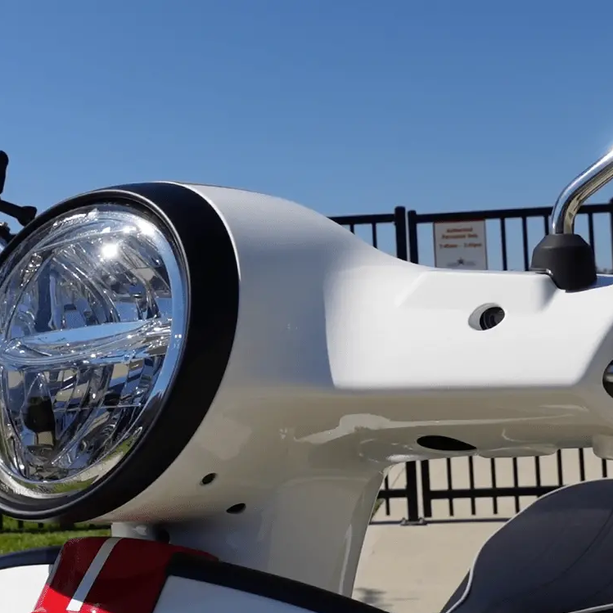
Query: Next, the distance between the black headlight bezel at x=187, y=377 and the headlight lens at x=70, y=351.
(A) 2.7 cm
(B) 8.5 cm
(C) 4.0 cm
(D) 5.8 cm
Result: (B) 8.5 cm
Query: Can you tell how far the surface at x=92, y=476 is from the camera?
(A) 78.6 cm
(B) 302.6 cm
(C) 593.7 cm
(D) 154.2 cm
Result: (A) 78.6 cm
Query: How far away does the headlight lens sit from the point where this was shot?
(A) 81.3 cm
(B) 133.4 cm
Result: (A) 81.3 cm
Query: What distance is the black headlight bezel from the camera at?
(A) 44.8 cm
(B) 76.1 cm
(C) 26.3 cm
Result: (B) 76.1 cm
